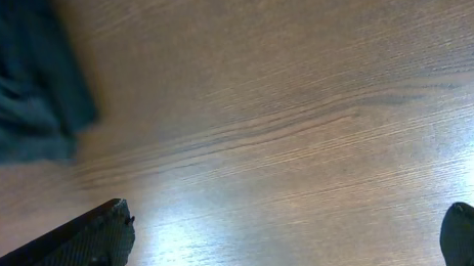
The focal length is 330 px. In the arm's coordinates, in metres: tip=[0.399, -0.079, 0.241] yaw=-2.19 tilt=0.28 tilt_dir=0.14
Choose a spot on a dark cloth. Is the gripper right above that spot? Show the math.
Dark cloth: pixel (29, 107)
Where the gripper would land: (336, 75)
Error right in the image ≈ -0.369 m
Error up in the image ≈ -0.053 m
Image right, in the arm's axes = (cos(yaw), sin(yaw)) = (cos(-2.19), sin(-2.19)) = (-0.580, -0.814)
Image up, in the arm's axes = (-sin(yaw), cos(yaw)) = (0.814, -0.580)
Move = error right × image right + error up × image up = -0.369 × (-0.580, -0.814) + (-0.053) × (0.814, -0.580) = (0.171, 0.331) m
Goal = tip + move = (0.399, -0.079) + (0.171, 0.331) = (0.570, 0.252) m
Distance to move = √(0.171² + 0.331²) = 0.373 m
Lined up (within 0.02 m)? 0.373 ≥ 0.02, so no
